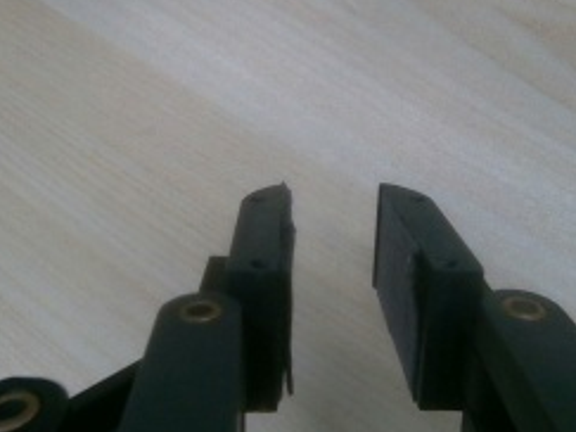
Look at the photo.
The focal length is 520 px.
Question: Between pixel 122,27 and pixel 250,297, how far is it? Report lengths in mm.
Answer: It's about 119 mm.

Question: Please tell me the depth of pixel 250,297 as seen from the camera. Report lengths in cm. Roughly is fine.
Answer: Around 8 cm.

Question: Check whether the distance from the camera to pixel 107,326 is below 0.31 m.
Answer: Yes.

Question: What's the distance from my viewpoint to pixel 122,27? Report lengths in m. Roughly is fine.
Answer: 0.16 m or so.

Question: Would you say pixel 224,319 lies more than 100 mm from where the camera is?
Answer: No.

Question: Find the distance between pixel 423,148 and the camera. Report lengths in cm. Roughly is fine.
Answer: It's about 14 cm away.

